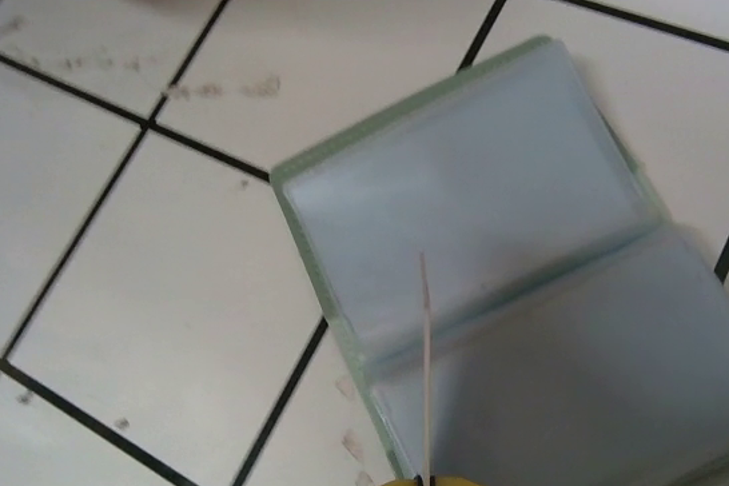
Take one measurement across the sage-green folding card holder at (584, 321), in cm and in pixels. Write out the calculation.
Actual span ≈ 10.4 cm
Opposite edges: (396, 469), (703, 264)
Span in pixels = √((703 − 396)² + (469 − 264)²) = 369 px
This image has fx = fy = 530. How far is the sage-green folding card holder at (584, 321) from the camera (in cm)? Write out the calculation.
Distance = focal length × actual span ÷ span in pixels = 530 × 10.4 ÷ 369 = 14.9 cm
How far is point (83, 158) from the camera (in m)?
0.197
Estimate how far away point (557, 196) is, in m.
0.161
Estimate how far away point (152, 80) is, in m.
0.199
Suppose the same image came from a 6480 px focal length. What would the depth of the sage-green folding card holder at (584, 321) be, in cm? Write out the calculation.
Distance = focal length × actual span ÷ span in pixels = 6480 × 10.4 ÷ 369 = 182.6 cm
